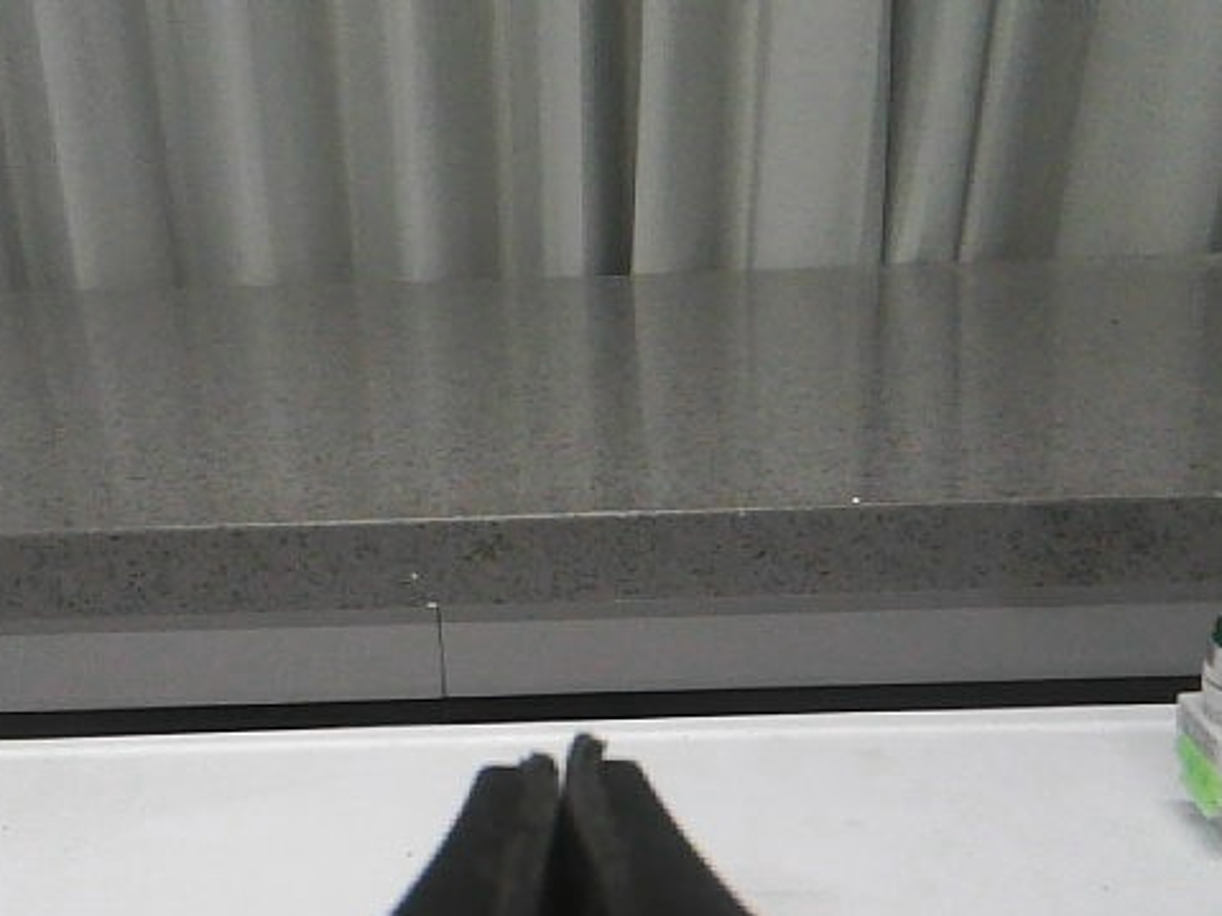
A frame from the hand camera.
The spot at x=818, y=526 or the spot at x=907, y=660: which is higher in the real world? spot at x=818, y=526
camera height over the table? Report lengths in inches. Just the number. 10.5
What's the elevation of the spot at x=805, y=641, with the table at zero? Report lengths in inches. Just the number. 1.2
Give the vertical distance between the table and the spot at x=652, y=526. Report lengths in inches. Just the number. 3.5
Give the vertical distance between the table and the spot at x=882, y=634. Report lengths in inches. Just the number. 1.3
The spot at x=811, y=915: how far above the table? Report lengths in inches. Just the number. 0.0
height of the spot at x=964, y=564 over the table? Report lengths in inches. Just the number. 2.7
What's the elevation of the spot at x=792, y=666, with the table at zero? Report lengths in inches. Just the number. 0.7
